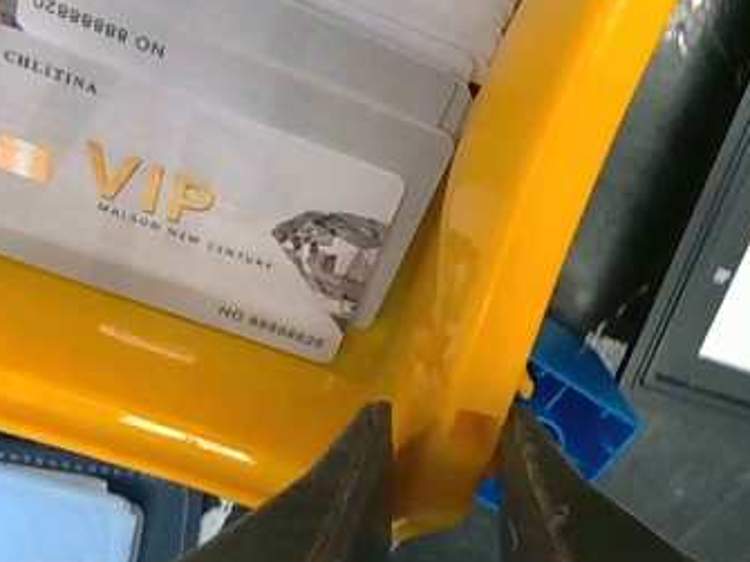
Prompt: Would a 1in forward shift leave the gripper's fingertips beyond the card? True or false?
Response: false

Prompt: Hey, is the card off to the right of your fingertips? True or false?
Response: false

